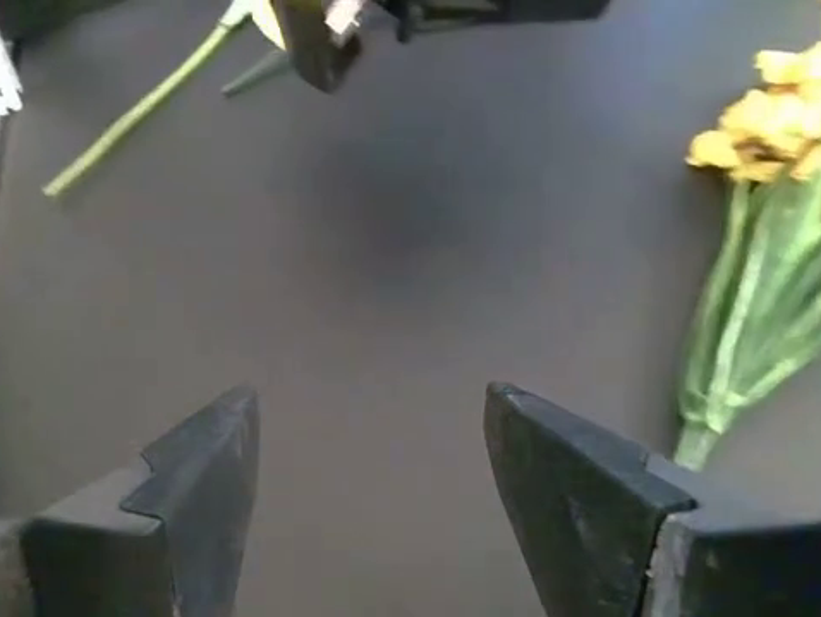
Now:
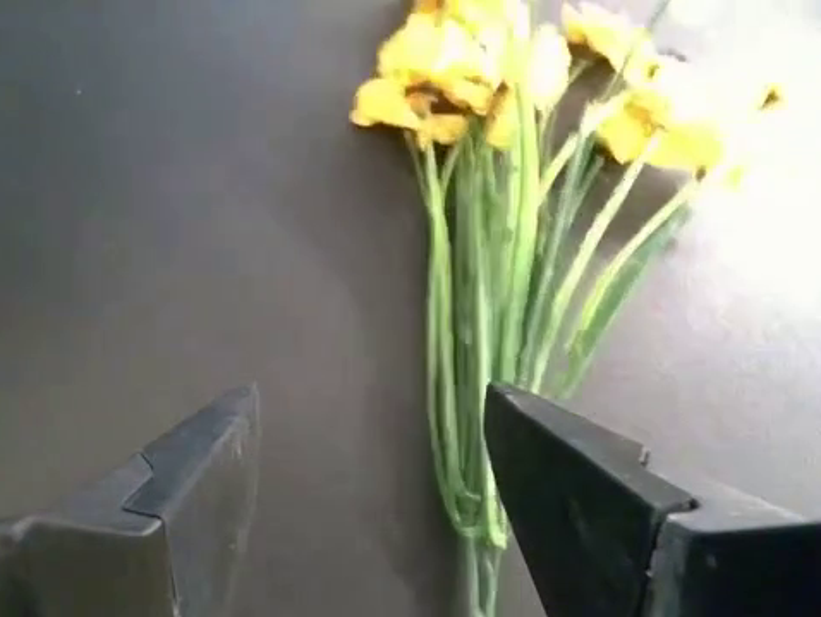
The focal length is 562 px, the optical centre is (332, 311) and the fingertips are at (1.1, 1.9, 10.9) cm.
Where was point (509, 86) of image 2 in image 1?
out of view
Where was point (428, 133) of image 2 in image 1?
[744, 171]
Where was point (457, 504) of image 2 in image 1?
[688, 398]
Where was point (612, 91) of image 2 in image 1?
out of view
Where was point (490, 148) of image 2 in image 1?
[793, 183]
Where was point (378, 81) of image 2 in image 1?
[713, 133]
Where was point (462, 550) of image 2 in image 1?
[684, 427]
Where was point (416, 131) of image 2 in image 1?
[734, 170]
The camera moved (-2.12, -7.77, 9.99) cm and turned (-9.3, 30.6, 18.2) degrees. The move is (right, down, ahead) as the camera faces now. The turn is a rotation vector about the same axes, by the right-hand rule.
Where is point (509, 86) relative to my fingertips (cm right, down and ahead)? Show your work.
In image 1: out of view, so can't triangulate
Depth ≈ 16.3 cm
Right of the camera = (x - centre x) · depth / focal length = (509 - 332) · 16.3 / 562 = 5.1 cm
Down from the camera = (y - centre y) · depth / focal length = (86 - 311) · 16.3 / 562 = -6.5 cm
Offset = (right, down, depth) - fingertips = (5.1, -6.5, 16.3) - (1.1, 1.9, 10.9) = (4.0, -8.4, 5.4) cm
Would the fingertips close on that exact spot? no
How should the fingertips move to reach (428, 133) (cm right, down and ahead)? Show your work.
In image 1: (744, 171)
Lens distortion: small
Corrected for the turn = (744, 171) rotated by (9.3, -30.6, -18.2) degrees = (337, 39)
Disparity in y = 39 - 133 = -94 px
Pixels from centre = 39 - 311 = -272 px
Depth = (focal length · move down - pixels from centre · move ahead) / disparity = (562 · (-7.77) - (-272) · 9.99) / (-94) = (-4366.74 - (-2717.28)) / (-94) = -1649.46 / (-94) = 17.5 cm
Right of the camera = (x - centre x) · depth / focal length = (428 - 332) · 17.5 / 562 = 3.0 cm
Down from the camera = (y - centre y) · depth / focal length = (133 - 311) · 17.5 / 562 = -5.5 cm
Offset = (right, down, depth) - fingertips = (3.0, -5.5, 17.5) - (1.1, 1.9, 10.9) = (1.9, -7.4, 6.6) cm
Would the fingertips close on that exact spot? no
